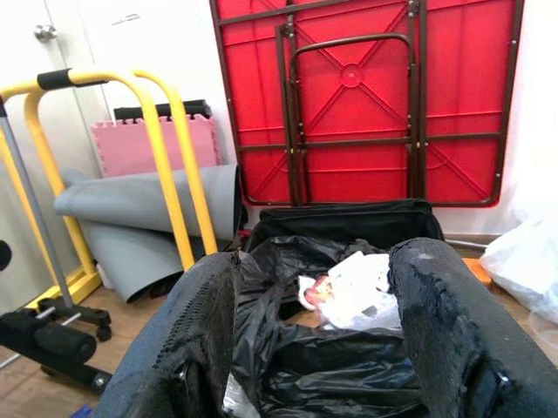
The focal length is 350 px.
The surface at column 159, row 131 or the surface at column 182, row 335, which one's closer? Comparing the surface at column 182, row 335 and the surface at column 159, row 131, the smaller distance from the camera belongs to the surface at column 182, row 335.
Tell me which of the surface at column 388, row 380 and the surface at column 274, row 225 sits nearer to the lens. When the surface at column 388, row 380 and the surface at column 274, row 225 are compared by distance to the camera, the closer is the surface at column 388, row 380.
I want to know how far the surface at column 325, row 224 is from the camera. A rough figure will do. The picture puts the surface at column 325, row 224 at a depth of 97 centimetres.
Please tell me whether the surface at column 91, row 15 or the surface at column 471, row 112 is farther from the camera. Between the surface at column 471, row 112 and the surface at column 91, row 15, the one that lies farther from the camera is the surface at column 91, row 15.
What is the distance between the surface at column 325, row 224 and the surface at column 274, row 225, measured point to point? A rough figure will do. The straight-line distance between the surface at column 325, row 224 and the surface at column 274, row 225 is 14 centimetres.
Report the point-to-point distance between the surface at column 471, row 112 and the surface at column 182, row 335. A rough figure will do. The real-world distance between the surface at column 471, row 112 and the surface at column 182, row 335 is approximately 116 centimetres.
